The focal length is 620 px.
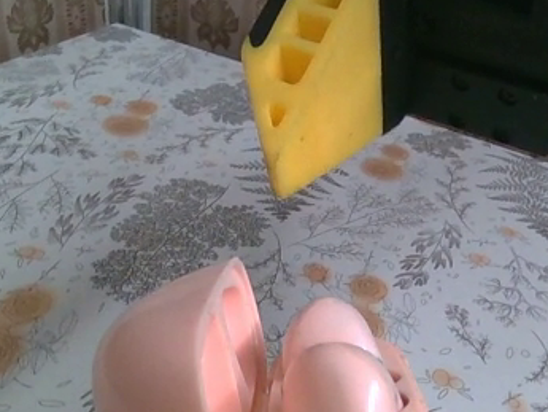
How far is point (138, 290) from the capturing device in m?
0.409

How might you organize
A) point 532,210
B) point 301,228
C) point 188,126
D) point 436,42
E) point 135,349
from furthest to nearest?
point 188,126 > point 532,210 > point 301,228 > point 436,42 > point 135,349

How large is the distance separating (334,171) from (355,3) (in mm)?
409

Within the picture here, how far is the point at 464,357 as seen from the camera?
38.5cm

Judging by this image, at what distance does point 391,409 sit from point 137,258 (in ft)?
1.265

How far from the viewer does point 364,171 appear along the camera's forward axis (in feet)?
1.882

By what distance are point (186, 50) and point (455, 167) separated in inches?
14.07

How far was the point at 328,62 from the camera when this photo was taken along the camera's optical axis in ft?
0.514

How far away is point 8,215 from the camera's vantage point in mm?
460

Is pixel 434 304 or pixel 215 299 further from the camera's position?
pixel 434 304

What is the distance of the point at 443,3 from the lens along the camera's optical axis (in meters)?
0.184

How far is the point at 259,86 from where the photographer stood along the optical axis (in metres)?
0.160

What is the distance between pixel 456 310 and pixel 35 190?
32.5cm

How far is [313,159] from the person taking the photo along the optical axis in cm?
16.6

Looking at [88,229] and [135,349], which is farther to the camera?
[88,229]

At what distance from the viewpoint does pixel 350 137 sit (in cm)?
18.1

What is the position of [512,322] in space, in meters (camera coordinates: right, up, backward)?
(0.168, -0.082, -0.418)

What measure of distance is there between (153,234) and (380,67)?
30.6 centimetres

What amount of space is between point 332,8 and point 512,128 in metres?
0.069

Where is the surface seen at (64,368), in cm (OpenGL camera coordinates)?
(-11.5, -9.0, -34.9)

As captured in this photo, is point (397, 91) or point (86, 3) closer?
point (397, 91)

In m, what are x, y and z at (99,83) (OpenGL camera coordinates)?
(-0.175, 0.122, -0.660)

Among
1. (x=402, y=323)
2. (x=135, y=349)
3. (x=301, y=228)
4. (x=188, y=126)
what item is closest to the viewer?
(x=135, y=349)
